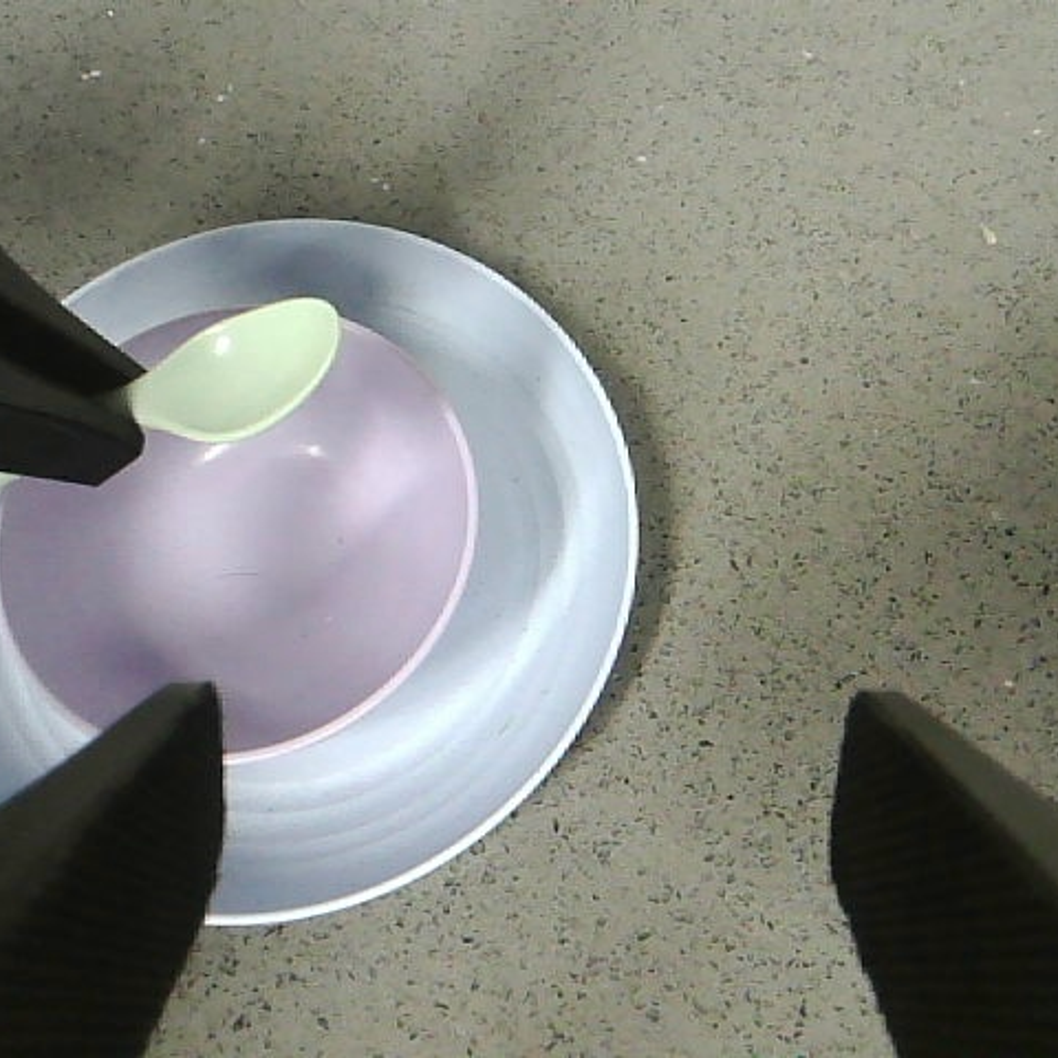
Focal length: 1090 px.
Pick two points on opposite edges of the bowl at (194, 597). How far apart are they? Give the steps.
Real size ≈ 12.7 cm
Endpoints: (30, 677), (470, 464)
Apparent size = √((470 - 30)² + (677 - 464)²) = 489 px
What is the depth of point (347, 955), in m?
0.315
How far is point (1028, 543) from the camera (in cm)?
35.4
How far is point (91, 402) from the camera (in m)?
0.257
